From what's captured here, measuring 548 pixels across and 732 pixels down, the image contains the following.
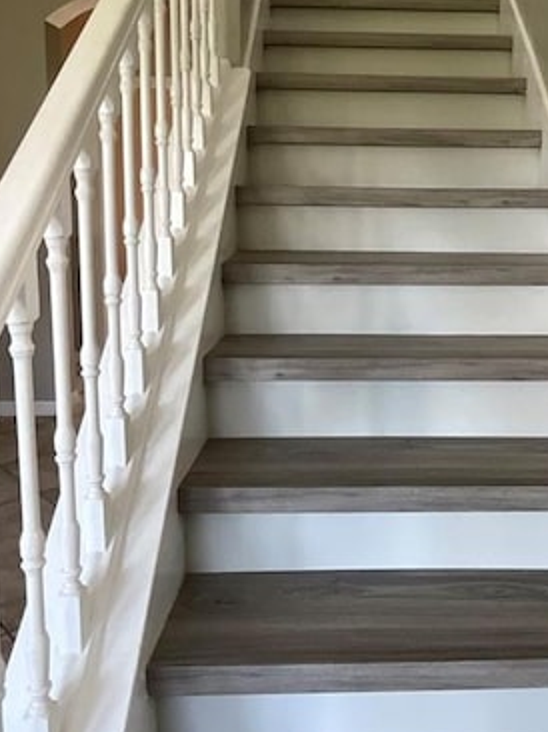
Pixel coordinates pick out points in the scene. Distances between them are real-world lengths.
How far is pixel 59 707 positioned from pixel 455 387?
37.0 inches

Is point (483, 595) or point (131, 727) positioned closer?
point (131, 727)

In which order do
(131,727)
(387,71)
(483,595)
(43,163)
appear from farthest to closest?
1. (387,71)
2. (483,595)
3. (131,727)
4. (43,163)

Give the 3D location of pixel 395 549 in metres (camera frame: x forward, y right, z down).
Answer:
(1.56, 0.23, 0.33)

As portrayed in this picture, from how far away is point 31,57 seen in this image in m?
4.44

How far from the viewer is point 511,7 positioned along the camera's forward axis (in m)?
2.69

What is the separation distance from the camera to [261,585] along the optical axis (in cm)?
153

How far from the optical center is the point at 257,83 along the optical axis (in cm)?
253

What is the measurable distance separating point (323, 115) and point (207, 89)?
59cm

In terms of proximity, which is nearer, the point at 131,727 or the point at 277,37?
the point at 131,727

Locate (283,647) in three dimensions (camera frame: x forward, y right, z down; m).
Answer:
(1.35, 0.02, 0.42)

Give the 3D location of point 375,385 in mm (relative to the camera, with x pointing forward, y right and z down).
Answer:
(1744, 214, 34)

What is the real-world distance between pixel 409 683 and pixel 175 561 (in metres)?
0.44

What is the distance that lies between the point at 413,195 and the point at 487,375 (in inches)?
23.5

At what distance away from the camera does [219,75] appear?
7.17ft

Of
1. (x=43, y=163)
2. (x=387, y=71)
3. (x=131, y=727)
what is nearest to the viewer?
(x=43, y=163)

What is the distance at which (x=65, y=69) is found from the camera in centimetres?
119

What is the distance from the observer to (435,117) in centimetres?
249

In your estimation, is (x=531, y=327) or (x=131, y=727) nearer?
(x=131, y=727)

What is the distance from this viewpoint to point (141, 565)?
136cm

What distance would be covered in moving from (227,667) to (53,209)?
2.35 feet

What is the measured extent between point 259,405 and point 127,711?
2.23ft

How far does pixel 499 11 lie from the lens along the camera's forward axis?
112 inches
